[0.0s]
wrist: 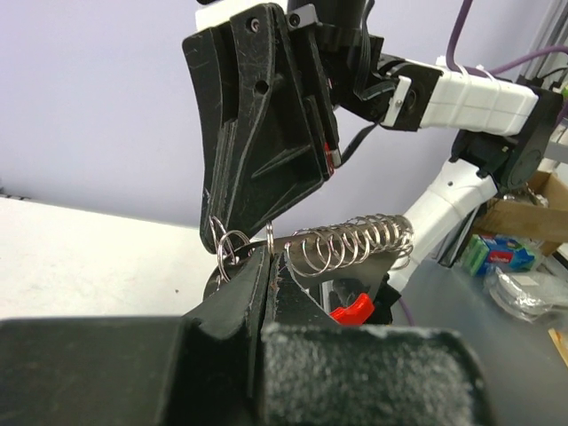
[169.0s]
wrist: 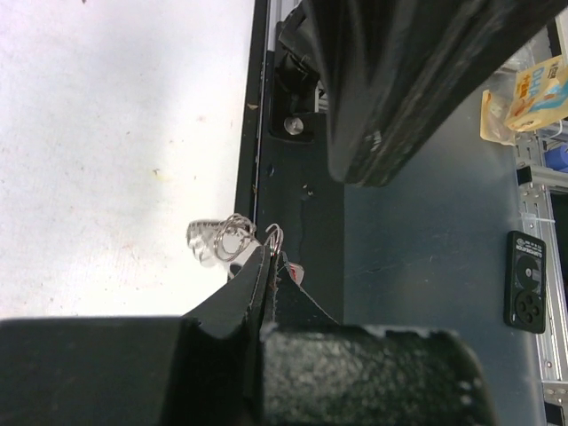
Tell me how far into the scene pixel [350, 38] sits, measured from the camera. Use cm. 9.7 cm
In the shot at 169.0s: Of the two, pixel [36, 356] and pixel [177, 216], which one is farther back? pixel [177, 216]
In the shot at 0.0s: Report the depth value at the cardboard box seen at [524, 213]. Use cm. 79.0 cm
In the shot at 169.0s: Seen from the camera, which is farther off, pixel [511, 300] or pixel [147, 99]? pixel [511, 300]
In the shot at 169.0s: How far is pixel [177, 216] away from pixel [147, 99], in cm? 16.6 cm
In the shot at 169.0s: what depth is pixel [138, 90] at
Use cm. 46.6 cm
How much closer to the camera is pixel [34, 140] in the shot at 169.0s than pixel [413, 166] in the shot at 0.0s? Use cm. 32.3 cm
